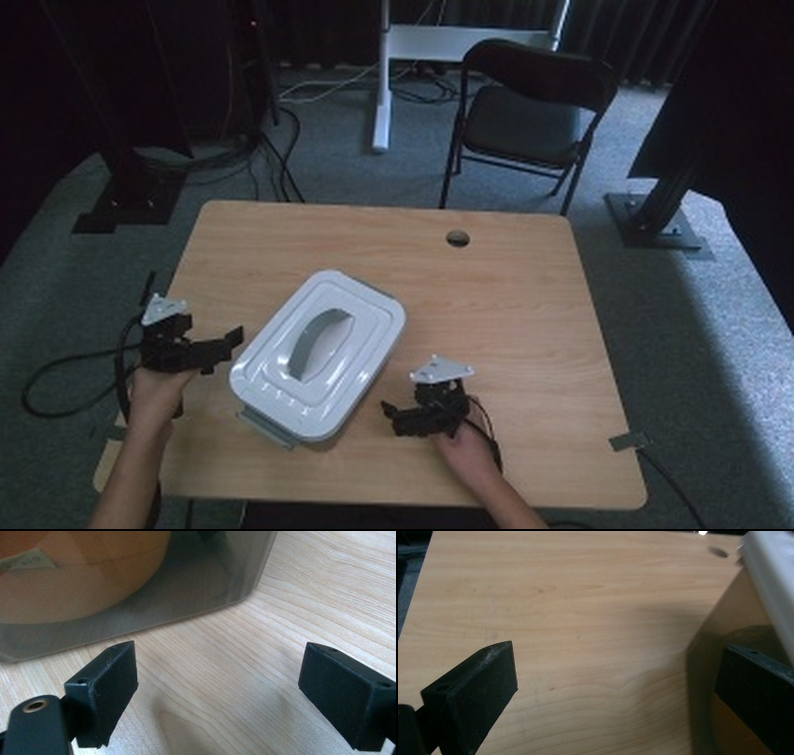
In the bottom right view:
The distance separating the surface at (695, 733) and the white plastic lidded storage box at (770, 582) is roughly 14.2 cm.
The distance separating the surface at (474, 700) and the surface at (724, 549) is roughly 58.4 cm.
The distance separating the surface at (460, 650) and the surface at (529, 608) is roughly 8.8 cm.
